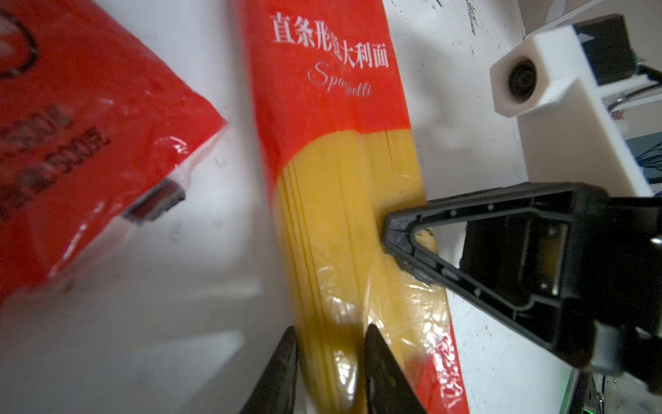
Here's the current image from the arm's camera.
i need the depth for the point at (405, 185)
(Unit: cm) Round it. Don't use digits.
Twelve centimetres.
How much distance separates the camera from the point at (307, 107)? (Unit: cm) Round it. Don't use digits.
Nine centimetres.
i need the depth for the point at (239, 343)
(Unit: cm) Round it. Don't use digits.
Nine centimetres.
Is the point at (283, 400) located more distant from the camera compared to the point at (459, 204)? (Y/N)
N.
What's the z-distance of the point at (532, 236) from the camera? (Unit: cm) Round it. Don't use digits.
Ten centimetres.
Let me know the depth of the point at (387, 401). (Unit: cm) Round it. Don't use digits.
Six centimetres.
